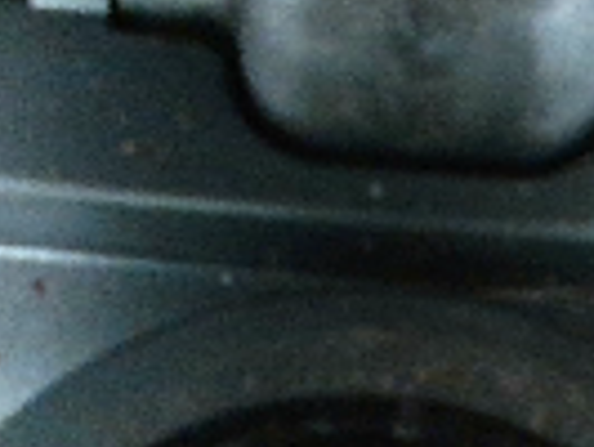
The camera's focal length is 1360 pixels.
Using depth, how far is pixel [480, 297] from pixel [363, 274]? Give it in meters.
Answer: 0.007 m
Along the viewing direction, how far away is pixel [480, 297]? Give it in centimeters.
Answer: 8.3 cm
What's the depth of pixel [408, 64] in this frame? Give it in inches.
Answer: 2.9 in
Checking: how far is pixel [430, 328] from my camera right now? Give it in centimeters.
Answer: 7.5 cm
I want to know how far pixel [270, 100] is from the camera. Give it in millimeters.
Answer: 78 mm
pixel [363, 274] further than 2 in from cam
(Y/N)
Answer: Y
